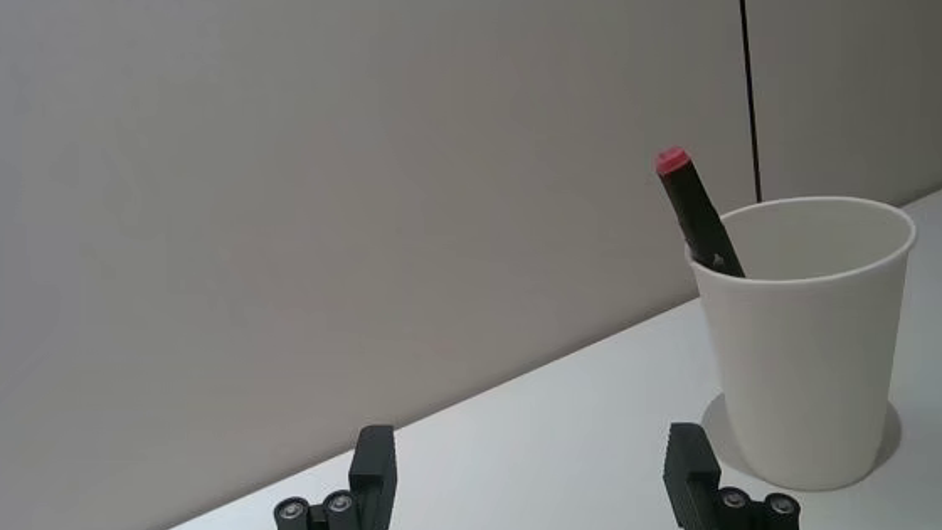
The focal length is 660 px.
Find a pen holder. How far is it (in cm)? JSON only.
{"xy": [804, 347], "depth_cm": 25.2}
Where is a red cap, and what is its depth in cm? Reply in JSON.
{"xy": [673, 162], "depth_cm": 25.4}
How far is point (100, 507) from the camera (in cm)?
36.8
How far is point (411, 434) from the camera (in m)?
0.415
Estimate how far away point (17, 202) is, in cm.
30.7
